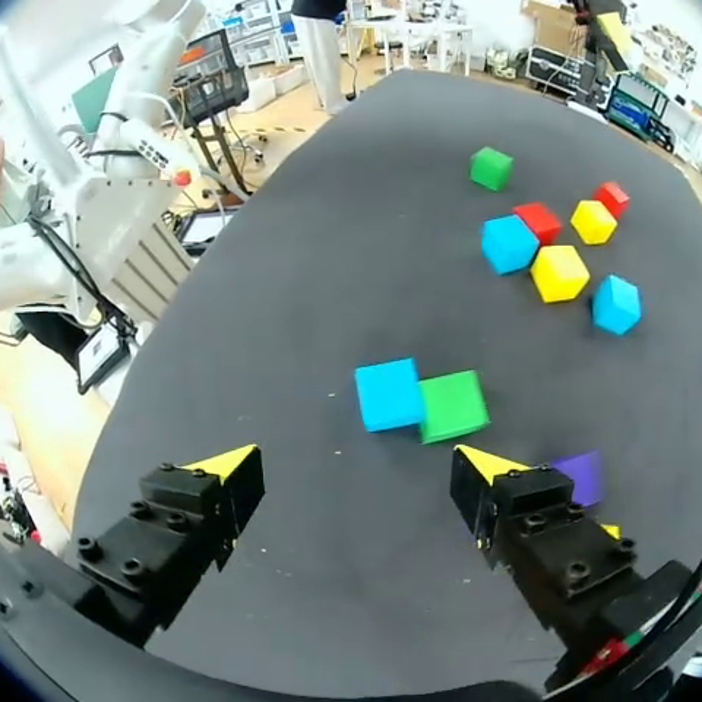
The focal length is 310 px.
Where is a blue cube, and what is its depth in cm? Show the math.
Pixel: (389, 386)
Edges: (384, 362), (396, 427)
Apparent span = sqrt((396 - 384)^2 + (427 - 362)^2) = 66 px
Real span ≈ 3.3 cm
Distance = focal length * real span / apparent span = 310 * 3.3 / 66 = 15.5 cm
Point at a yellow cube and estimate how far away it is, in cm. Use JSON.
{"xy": [557, 271], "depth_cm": 17.9}
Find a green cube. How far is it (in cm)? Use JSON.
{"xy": [454, 401], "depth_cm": 14.8}
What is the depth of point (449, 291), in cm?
21.1
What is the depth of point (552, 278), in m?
0.186
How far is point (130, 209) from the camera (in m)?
0.340
